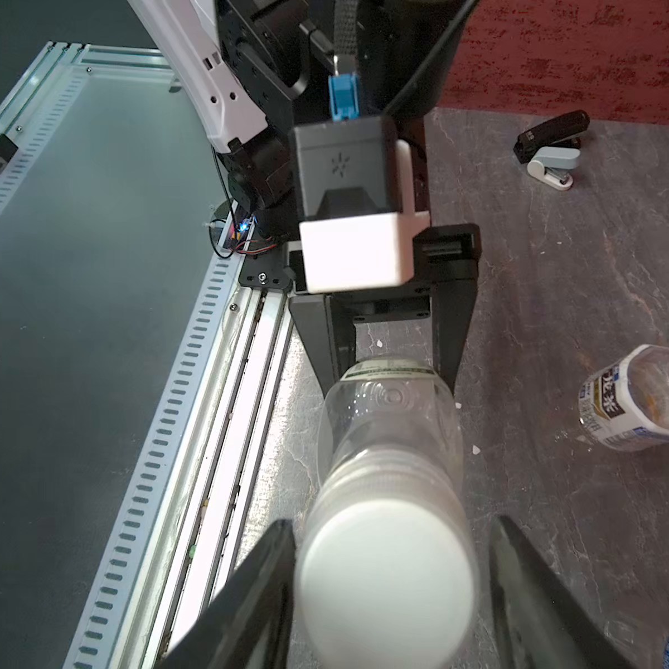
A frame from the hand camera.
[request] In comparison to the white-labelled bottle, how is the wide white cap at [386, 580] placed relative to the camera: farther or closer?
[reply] closer
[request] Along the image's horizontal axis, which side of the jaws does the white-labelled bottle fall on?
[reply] right
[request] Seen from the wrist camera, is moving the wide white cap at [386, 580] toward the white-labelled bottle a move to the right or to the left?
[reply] right
